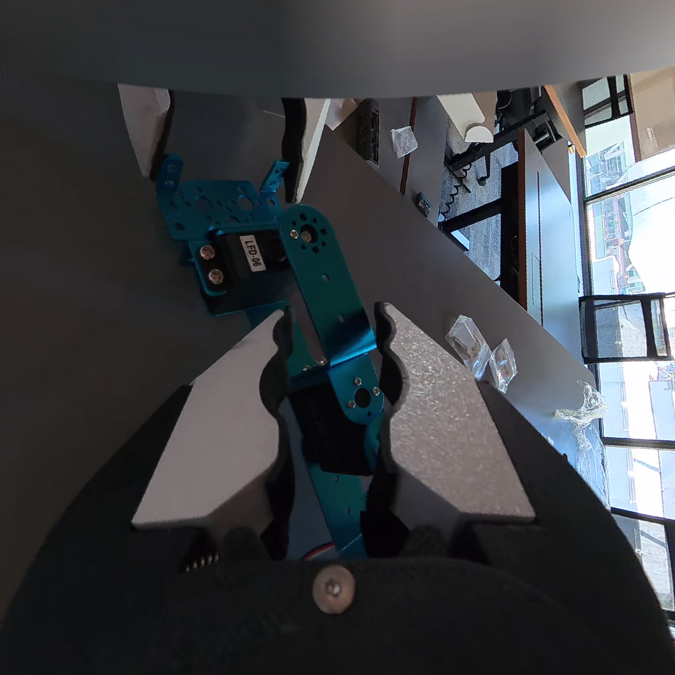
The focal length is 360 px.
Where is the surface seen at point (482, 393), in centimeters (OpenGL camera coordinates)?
(3.7, -1.4, -9.0)

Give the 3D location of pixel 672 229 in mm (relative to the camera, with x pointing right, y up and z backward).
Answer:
(2954, 942, -3136)

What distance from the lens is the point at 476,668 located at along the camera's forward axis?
42 millimetres

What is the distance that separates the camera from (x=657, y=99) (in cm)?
342.4

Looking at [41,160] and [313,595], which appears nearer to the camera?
[313,595]

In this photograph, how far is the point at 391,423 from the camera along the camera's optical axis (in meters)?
0.082

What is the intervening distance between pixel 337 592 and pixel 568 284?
229.3 centimetres

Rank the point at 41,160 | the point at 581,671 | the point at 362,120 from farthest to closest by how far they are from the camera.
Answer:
the point at 362,120, the point at 41,160, the point at 581,671

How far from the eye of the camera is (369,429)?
0.139m

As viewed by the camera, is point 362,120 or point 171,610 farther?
point 362,120

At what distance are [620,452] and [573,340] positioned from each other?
68.96 inches

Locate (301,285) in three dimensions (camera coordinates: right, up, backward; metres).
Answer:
(-0.013, 0.019, -0.136)

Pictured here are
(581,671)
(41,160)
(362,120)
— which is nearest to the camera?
(581,671)

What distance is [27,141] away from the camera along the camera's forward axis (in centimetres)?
13.5

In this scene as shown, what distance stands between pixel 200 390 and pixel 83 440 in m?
0.076

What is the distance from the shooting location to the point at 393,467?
0.072 m

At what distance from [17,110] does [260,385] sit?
0.144m

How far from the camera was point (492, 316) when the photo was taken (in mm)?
378

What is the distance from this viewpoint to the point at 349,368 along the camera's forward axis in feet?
0.469

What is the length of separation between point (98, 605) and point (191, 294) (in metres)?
0.134

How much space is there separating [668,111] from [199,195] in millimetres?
4909

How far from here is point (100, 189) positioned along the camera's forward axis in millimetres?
149

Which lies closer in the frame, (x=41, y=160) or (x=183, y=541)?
(x=183, y=541)
